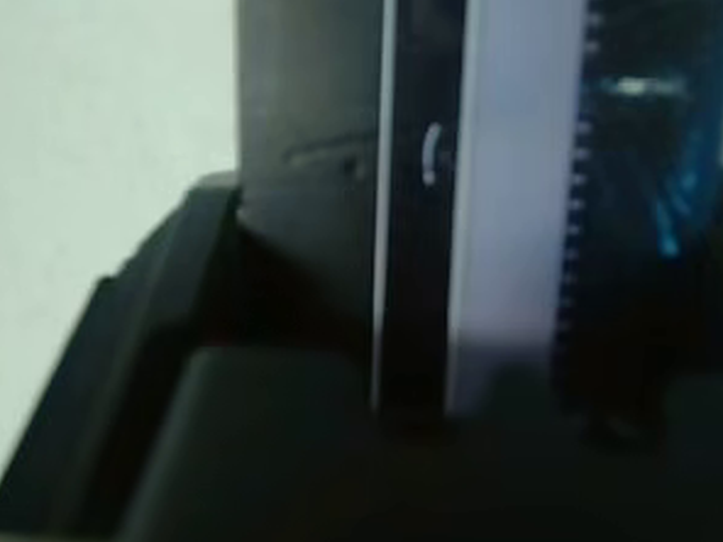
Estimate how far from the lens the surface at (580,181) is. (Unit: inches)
3.2 inches

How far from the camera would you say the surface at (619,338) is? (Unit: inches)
3.4 inches

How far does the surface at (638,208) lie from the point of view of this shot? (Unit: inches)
3.2 inches

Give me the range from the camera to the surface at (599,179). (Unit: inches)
3.2 inches

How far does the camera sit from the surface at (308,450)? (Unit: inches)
2.1 inches

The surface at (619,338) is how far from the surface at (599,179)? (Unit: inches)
0.8 inches

